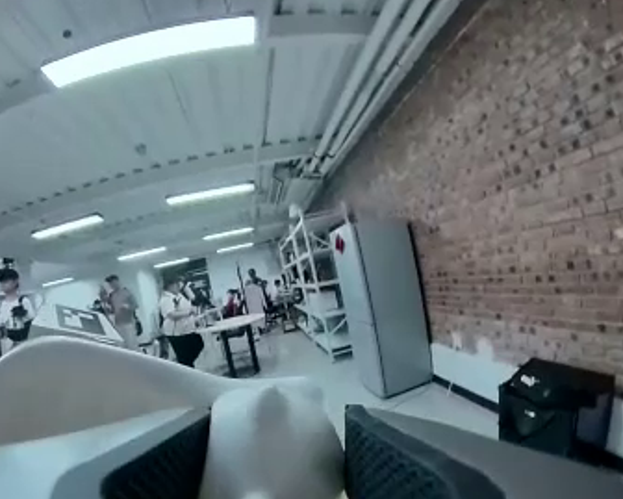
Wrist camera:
measured depth of the spot at (438,138): 1.95 m
measured depth of the spot at (356,238): 2.43 m
measured depth of the spot at (321,342): 4.16 m
measured depth of the spot at (299,19): 1.66 m
measured depth of the spot at (368,264): 2.42 m
measured depth of the spot at (451,396): 2.04 m
range to the spot at (76,245): 3.97 m
the spot at (438,138) to the spot at (76,245) dist: 5.47 m
